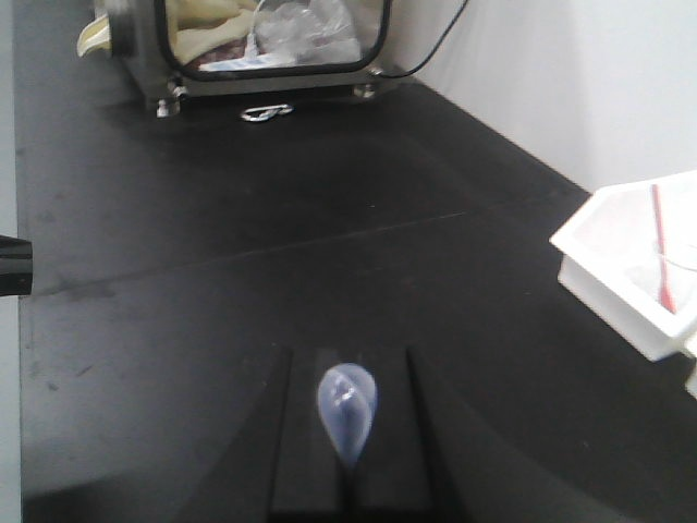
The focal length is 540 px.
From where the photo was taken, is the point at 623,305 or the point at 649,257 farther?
the point at 649,257

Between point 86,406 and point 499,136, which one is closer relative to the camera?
point 86,406

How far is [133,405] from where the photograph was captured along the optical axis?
0.432m

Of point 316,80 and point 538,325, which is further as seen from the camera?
point 316,80

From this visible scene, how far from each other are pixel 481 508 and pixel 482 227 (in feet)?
2.166

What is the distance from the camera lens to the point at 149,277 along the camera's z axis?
55.7 centimetres

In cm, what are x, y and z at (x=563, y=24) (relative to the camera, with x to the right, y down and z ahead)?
(31.8, -32.5, 80.5)

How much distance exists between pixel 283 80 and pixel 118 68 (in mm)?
336

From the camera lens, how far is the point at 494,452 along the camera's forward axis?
80 millimetres

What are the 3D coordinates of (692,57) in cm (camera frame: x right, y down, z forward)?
(41.0, -22.3, 64.8)

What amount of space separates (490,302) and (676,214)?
24.8 centimetres

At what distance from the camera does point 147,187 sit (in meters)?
0.697

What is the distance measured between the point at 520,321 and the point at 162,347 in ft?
1.159

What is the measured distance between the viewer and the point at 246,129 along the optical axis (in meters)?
0.867

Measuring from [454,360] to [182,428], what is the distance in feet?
0.814

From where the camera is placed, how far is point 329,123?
92.0cm

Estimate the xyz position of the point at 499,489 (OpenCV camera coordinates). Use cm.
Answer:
(2.0, 3.2, 7.1)

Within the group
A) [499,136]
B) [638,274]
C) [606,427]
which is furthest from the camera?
[499,136]

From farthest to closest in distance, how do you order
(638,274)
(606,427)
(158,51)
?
1. (158,51)
2. (638,274)
3. (606,427)

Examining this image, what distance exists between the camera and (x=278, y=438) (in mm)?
88

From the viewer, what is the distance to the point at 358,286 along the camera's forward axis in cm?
58.2

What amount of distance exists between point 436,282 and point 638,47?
42.4 cm

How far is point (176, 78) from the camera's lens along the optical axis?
0.826 metres
